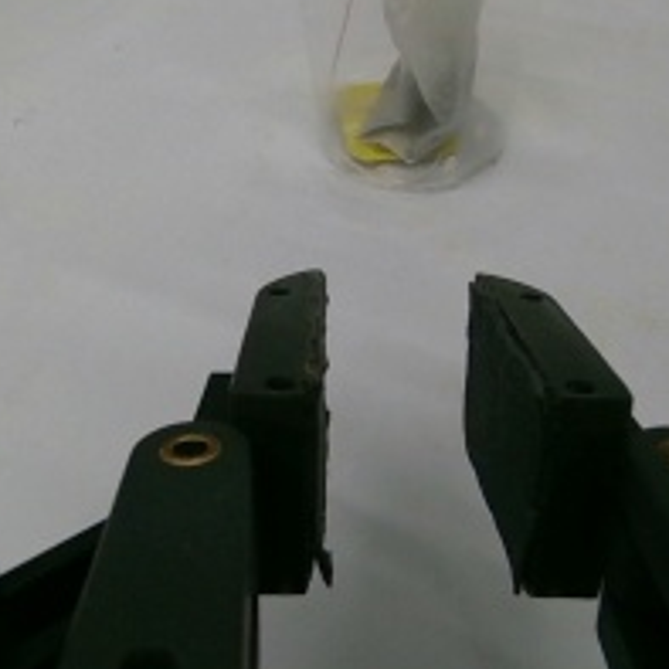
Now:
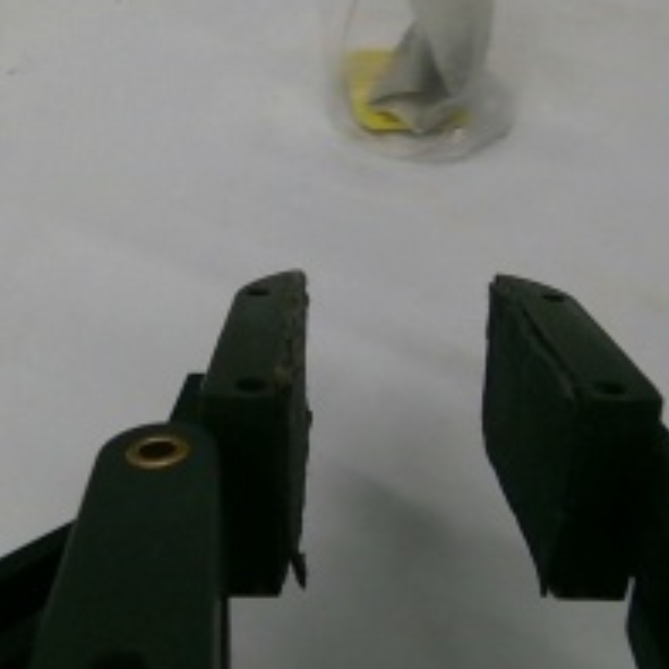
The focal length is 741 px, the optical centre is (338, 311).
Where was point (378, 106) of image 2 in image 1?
[370, 139]
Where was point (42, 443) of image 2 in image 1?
[49, 480]
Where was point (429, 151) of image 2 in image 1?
[422, 180]
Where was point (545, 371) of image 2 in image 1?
on the gripper
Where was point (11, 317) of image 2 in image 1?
[18, 359]
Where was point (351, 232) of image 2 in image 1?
[346, 263]
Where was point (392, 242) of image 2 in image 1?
[386, 271]
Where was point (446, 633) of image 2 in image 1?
[445, 656]
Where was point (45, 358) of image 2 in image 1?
[51, 397]
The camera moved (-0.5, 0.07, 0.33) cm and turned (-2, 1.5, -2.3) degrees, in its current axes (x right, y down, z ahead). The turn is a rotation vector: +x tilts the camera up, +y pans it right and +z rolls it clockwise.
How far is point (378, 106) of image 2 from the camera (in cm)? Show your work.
Match in image 1: (370, 139)
Lens distortion: small
Corrected for the turn = (370, 139) rotated by (2, -1.5, 2.3) degrees = (358, 113)
Shift in x = 358 - 378 = -20 px
Pixels from centre = 358 - 338 = 20 px
Depth = (focal length × move right - pixels from centre × move ahead) / shift = (741 × (-0.5) - 20 × 0.33) / (-20) = (-370.5 - 6.6) / (-20) = -377.1 / (-20) = 18.9 cm
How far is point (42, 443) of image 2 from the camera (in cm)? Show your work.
Match in image 1: (49, 480)
Lens distortion: small
Corrected for the turn = (49, 480) rotated by (2, -1.5, 2.3) degrees = (22, 443)
Shift in x = 22 - 42 = -20 px
Pixels from centre = 22 - 338 = -316 px
Depth = (focal length × move right - pixels from centre × move ahead) / shift = (741 × (-0.5) - (-316) × 0.33) / (-20) = (-370.5 - (-104.28)) / (-20) = -266.22 / (-20) = 13.3 cm
